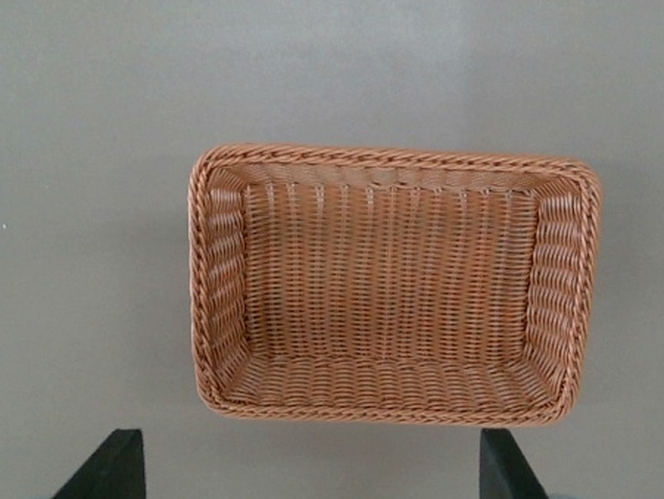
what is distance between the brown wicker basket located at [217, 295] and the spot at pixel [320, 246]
4.0 in
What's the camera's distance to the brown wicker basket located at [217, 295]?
19.8 in
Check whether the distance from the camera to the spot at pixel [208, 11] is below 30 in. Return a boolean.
true
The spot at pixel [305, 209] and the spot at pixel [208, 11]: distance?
7.6 in
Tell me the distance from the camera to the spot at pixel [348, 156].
17.9 in
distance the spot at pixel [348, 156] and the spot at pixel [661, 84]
11.7 in
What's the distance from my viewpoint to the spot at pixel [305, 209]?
20.6 in
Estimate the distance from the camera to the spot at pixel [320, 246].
20.9 in
